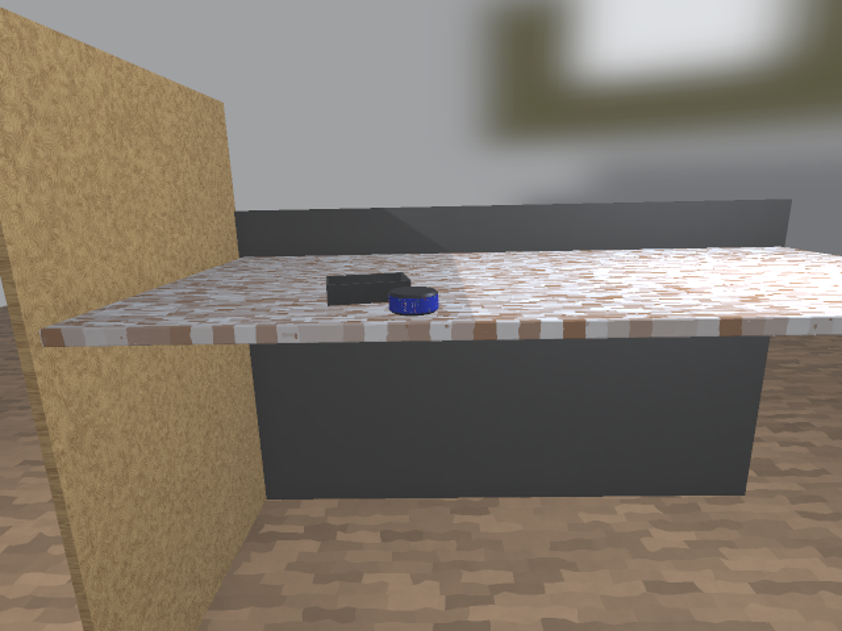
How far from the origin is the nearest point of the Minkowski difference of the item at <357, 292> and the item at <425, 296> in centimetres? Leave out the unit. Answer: 3.5
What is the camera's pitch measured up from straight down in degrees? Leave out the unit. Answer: 76
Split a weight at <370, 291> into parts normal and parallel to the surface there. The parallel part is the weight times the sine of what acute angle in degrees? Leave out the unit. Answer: 90
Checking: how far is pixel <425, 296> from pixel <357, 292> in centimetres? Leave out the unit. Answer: 15.6
